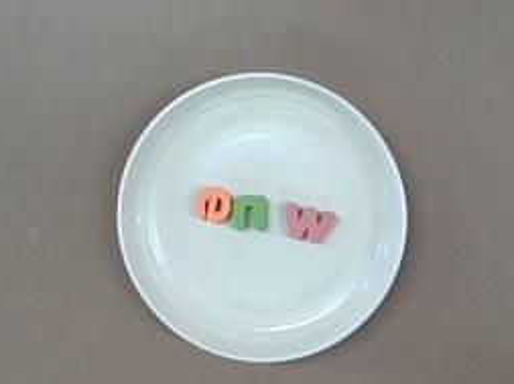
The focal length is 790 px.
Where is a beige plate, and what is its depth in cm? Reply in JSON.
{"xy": [263, 311], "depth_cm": 57.5}
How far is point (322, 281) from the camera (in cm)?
56.8
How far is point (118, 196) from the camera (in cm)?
56.4
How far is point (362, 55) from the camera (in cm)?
53.6
